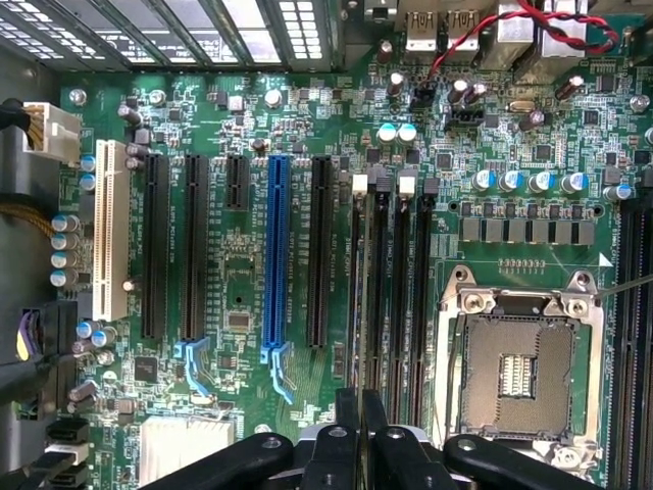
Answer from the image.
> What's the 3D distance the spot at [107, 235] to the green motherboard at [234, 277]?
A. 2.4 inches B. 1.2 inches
A
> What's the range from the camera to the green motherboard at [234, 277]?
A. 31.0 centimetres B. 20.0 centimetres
B
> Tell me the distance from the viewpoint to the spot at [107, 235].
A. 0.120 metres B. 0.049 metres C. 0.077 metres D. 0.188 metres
D
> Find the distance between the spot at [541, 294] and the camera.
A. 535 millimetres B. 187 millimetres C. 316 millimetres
B
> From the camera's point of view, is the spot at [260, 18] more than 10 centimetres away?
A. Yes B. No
A
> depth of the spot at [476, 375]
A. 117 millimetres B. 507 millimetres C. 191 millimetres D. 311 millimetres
C
